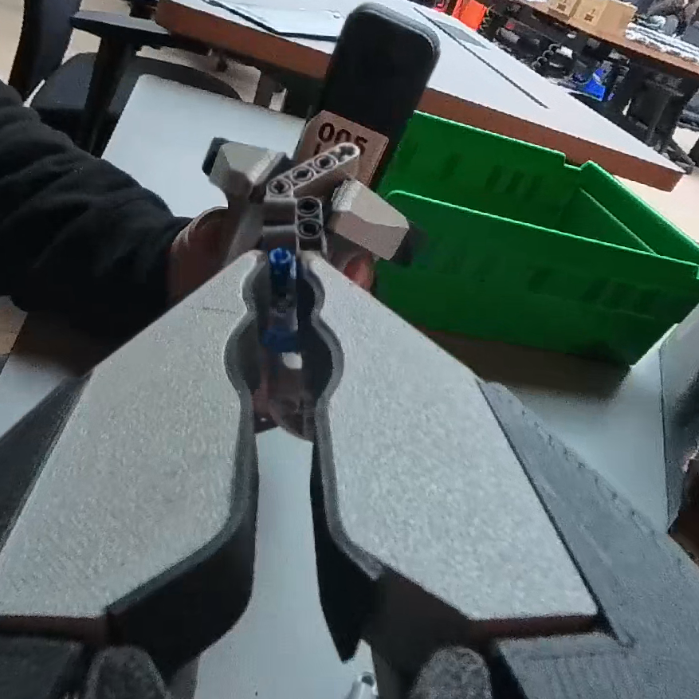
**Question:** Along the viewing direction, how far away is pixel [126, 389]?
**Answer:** roughly 91 mm

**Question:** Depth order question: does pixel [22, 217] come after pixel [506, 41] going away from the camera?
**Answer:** no

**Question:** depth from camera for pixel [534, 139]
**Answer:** roughly 878 mm

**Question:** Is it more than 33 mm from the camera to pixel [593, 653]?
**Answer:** yes

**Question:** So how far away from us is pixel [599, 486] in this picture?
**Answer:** roughly 84 mm

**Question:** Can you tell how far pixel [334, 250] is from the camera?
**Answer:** roughly 204 mm

